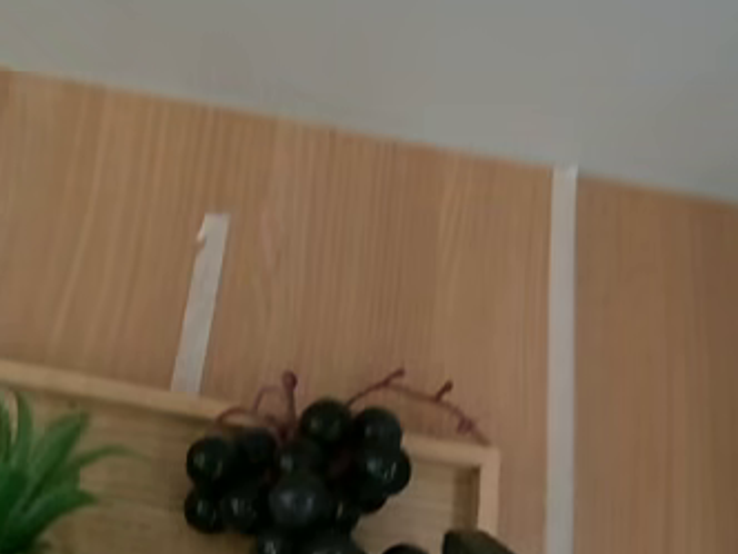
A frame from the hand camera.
how far away is the spot at (81, 16) from the camera in this shot
(Unit: centimetres) -> about 36.8 centimetres
how far the spot at (181, 463) from the spot at (338, 123)
(Unit: centimetres) -> about 18.2 centimetres
Give me the range from the camera to the spot at (181, 463). (Unit: centimetres) -> about 33.6 centimetres
What distance separates the spot at (707, 519) from the camera, in centimetres? -> about 38.2 centimetres
Need depth of the spot at (452, 221) from the camera. (Unit: centimetres) -> about 41.5 centimetres
The spot at (338, 123) further away than the spot at (101, 292)? -> yes
